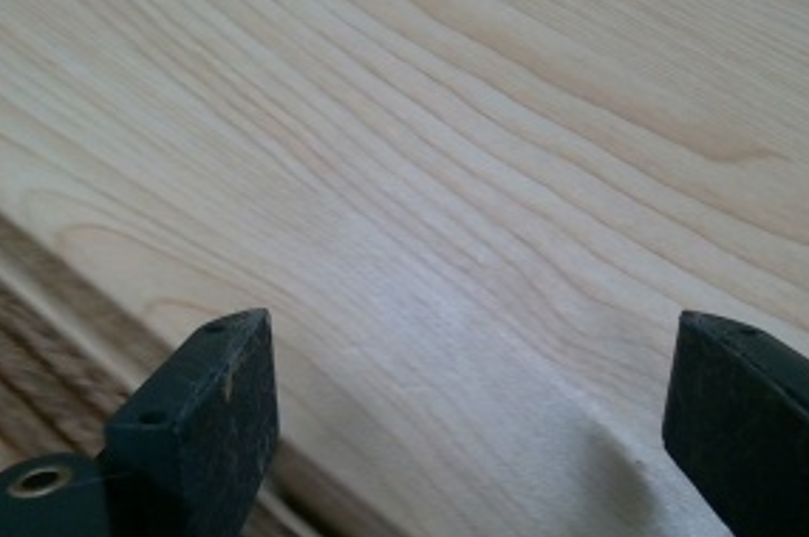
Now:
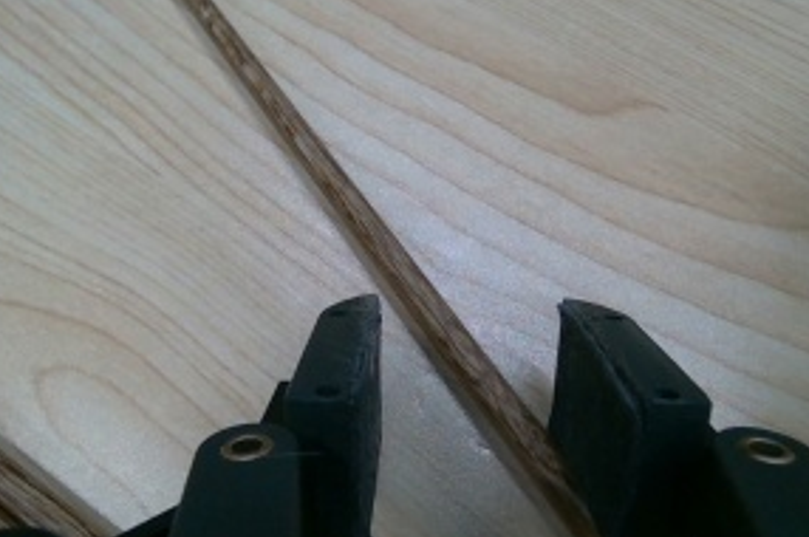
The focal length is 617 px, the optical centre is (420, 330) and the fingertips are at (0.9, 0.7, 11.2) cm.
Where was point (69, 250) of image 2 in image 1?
[237, 258]
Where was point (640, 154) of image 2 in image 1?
[768, 199]
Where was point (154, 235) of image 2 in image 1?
[317, 250]
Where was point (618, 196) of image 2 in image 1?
[750, 237]
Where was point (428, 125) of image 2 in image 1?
[568, 163]
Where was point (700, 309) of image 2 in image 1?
out of view
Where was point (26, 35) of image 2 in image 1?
[190, 63]
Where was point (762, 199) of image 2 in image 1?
out of view
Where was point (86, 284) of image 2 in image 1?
[254, 291]
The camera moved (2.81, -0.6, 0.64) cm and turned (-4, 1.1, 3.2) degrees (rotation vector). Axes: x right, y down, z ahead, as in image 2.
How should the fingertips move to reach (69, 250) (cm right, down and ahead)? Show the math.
In image 1: (237, 258)
Lens distortion: small
With the camera's turn undone = (237, 258) rotated by (4, -1.1, -3.2) degrees = (217, 224)
Parallax in x = 217 - 69 = 148 px
Pixels from centre = 217 - 420 = -203 px
Depth = (focal length * move right - pixels from centre * move ahead) / parallax = (617 * 2.81 - (-203) * 0.64) / 148 = (1733.77 - (-129.92)) / 148 = 1863.69 / 148 = 12.6 cm
Right of the camera = (x - centre x) * depth / focal length = (69 - 420) * 12.6 / 617 = -7.2 cm
Down from the camera = (y - centre y) * depth / focal length = (250 - 330) * 12.6 / 617 = -1.6 cm
Offset = (right, down, depth) - fingertips = (-7.2, -1.6, 12.6) - (0.9, 0.7, 11.2) = (-8.1, -2.3, 1.4) cm
Between the fingers? no
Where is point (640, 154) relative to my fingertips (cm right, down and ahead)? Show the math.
In image 1: (768, 199)
Lens distortion: small
With the camera's turn undone = (768, 199) rotated by (4, -1.1, -3.2) degrees = (750, 136)
Parallax in x = 750 - 640 = 110 px
Pixels from centre = 750 - 420 = 330 px
Depth = (focal length * move right - pixels from centre * move ahead) / parallax = (617 * 2.81 - 330 * 0.64) / 110 = (1733.77 - 211.2) / 110 = 1522.57 / 110 = 13.8 cm
Right of the camera = (x - centre x) * depth / focal length = (640 - 420) * 13.8 / 617 = 4.9 cm
Down from the camera = (y - centre y) * depth / focal length = (154 - 330) * 13.8 / 617 = -3.9 cm
Offset = (right, down, depth) - fingertips = (4.9, -3.9, 13.8) - (0.9, 0.7, 11.2) = (4.0, -4.6, 2.6) cm
Between the fingers? no
